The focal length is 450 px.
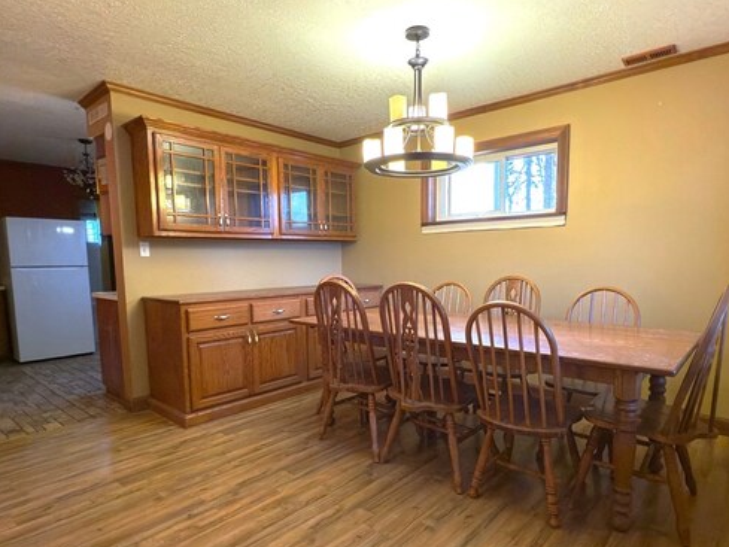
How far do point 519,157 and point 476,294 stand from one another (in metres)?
1.15

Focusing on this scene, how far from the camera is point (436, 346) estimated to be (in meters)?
2.18

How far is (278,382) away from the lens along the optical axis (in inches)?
139

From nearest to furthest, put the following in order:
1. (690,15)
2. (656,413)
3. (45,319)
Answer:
(656,413)
(690,15)
(45,319)

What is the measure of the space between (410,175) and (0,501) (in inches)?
103

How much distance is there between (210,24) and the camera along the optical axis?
7.95 feet

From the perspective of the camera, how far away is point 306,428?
2.93m

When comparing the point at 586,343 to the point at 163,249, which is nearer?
the point at 586,343

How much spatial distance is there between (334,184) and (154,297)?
1.99m

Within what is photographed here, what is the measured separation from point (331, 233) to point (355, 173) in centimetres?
70

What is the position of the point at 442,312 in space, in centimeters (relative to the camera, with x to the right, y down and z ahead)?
(35, 18, 199)

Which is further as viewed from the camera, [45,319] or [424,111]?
[45,319]

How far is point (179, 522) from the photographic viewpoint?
1901mm

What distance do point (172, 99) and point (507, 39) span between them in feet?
7.85

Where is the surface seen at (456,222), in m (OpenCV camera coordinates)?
(0.80, -0.43, 3.89)

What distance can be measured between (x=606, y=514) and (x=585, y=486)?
248mm

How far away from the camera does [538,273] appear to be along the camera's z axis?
340cm

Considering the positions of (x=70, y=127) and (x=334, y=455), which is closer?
(x=334, y=455)

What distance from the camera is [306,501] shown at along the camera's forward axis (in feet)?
6.70

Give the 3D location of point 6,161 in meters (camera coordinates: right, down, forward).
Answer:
(-4.17, -1.29, 5.50)

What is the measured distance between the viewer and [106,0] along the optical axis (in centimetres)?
221

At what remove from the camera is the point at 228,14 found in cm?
232

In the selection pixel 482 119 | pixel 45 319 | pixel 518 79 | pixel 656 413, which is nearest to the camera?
pixel 656 413
